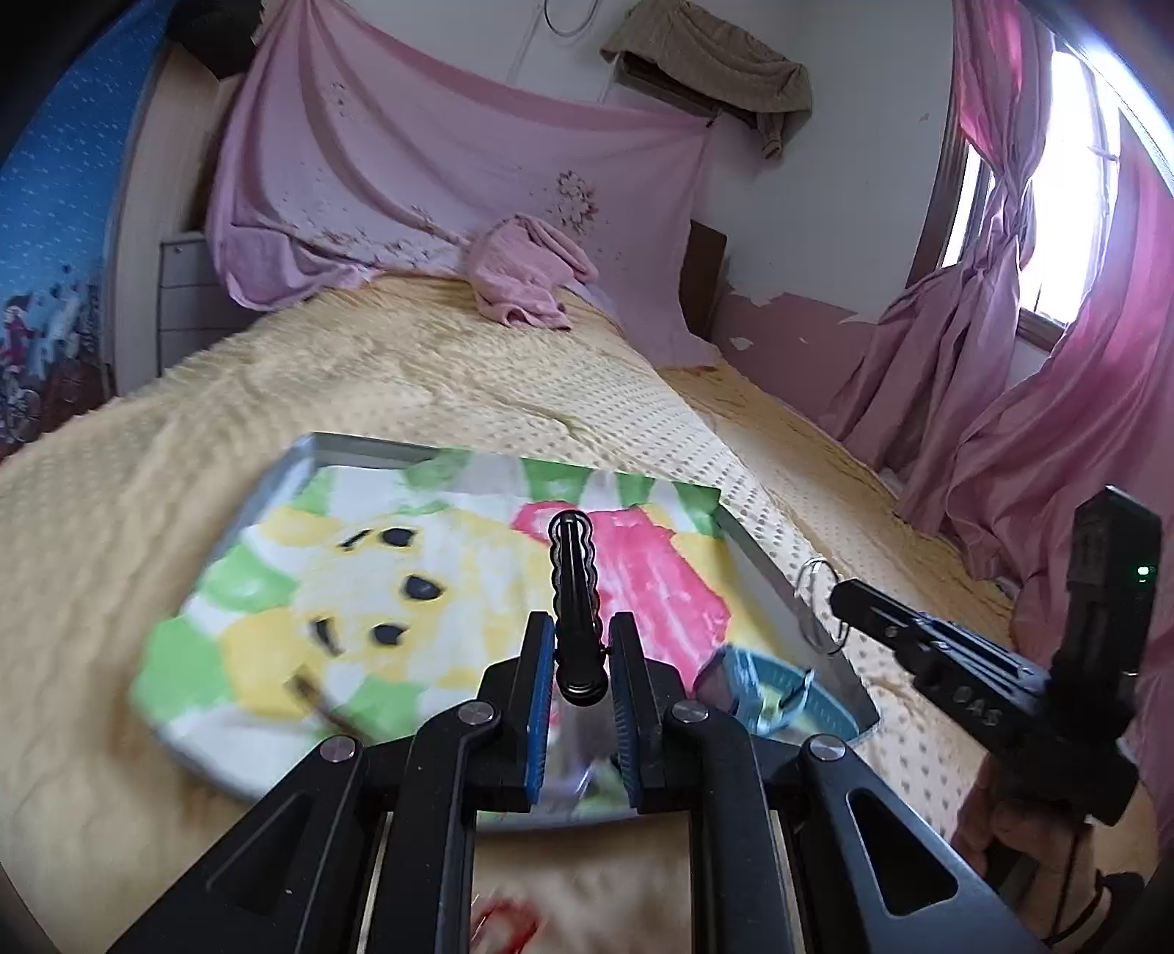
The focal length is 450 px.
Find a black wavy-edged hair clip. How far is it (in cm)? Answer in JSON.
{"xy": [574, 588], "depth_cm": 12.8}
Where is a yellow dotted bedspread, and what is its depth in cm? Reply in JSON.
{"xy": [412, 368], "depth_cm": 52.7}
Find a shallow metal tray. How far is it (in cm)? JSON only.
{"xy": [761, 577], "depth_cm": 33.3}
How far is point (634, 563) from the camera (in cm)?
32.6
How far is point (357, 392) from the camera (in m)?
0.39
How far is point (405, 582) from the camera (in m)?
0.24
